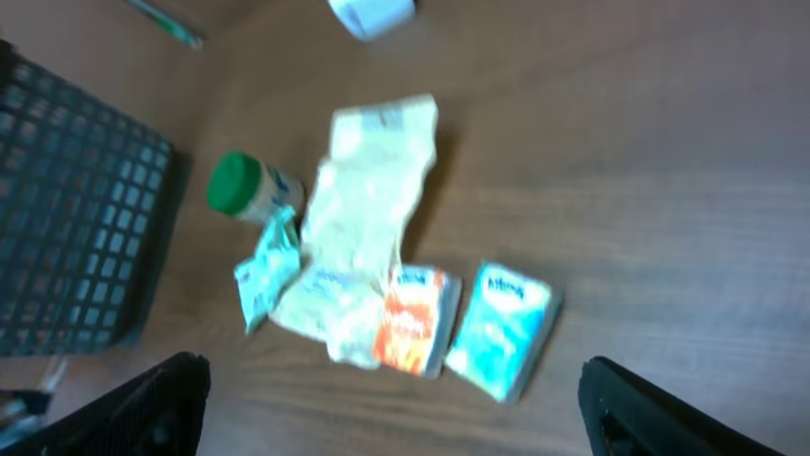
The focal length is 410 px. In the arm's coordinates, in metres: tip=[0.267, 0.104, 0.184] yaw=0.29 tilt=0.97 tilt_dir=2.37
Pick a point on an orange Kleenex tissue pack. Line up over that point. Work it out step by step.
Orange Kleenex tissue pack: at (411, 341)
Spot straight below the gripper: (590, 385)
Offset right in the picture ≈ -0.112 m
Offset up in the picture ≈ 0.029 m
Picture right, in the arm's axes = (cos(yaw), sin(yaw)) = (cos(0.29), sin(0.29)) = (0.958, 0.286)
Picture up, in the arm's axes = (-sin(yaw), cos(yaw)) = (-0.286, 0.958)
Move = offset right * picture right + offset up * picture up = -0.112 * (0.958, 0.286) + 0.029 * (-0.286, 0.958) = (-0.116, -0.004) m
Target = tip + move = (0.267, 0.104) + (-0.116, -0.004) = (0.151, 0.100) m
Length of the move = sqrt((-0.116)^2 + (-0.004)^2) = 0.116 m
Already lined up (within 0.02 m)? 0.116 >= 0.02, so no
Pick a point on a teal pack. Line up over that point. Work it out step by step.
Teal pack: at (494, 354)
Spot straight below the gripper: (590, 385)
Offset right in the picture ≈ -0.048 m
Offset up in the picture ≈ 0.018 m
Picture right, in the arm's axes = (cos(yaw), sin(yaw)) = (cos(0.29), sin(0.29)) = (0.958, 0.286)
Picture up, in the arm's axes = (-sin(yaw), cos(yaw)) = (-0.286, 0.958)
Move = offset right * picture right + offset up * picture up = -0.048 * (0.958, 0.286) + 0.018 * (-0.286, 0.958) = (-0.051, 0.004) m
Target = tip + move = (0.267, 0.104) + (-0.051, 0.004) = (0.216, 0.108) m
Length of the move = sqrt((-0.051)^2 + 0.004^2) = 0.051 m
Already lined up (within 0.02 m)? 0.051 >= 0.02, so no
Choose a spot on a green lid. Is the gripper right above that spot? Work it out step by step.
Green lid: at (237, 172)
Spot straight below the gripper: (590, 385)
Offset right in the picture ≈ -0.283 m
Offset up in the picture ≈ 0.195 m
Picture right, in the arm's axes = (cos(yaw), sin(yaw)) = (cos(0.29), sin(0.29)) = (0.958, 0.286)
Picture up, in the arm's axes = (-sin(yaw), cos(yaw)) = (-0.286, 0.958)
Move = offset right * picture right + offset up * picture up = -0.283 * (0.958, 0.286) + 0.195 * (-0.286, 0.958) = (-0.327, 0.106) m
Target = tip + move = (0.267, 0.104) + (-0.327, 0.106) = (-0.060, 0.210) m
Length of the move = sqrt((-0.327)^2 + 0.106^2) = 0.344 m
Lined up (within 0.02 m)? 0.344 >= 0.02, so no
